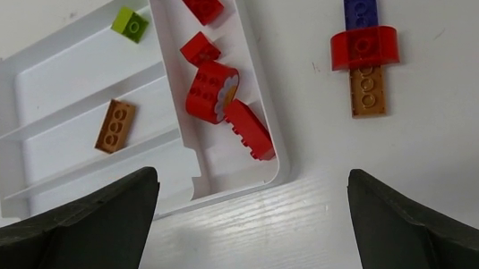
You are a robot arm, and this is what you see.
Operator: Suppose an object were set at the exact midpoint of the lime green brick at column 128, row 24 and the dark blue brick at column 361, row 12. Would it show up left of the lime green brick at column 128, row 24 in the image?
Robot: no
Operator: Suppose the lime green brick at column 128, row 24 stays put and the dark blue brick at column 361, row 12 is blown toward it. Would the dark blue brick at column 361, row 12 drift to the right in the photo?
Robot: no
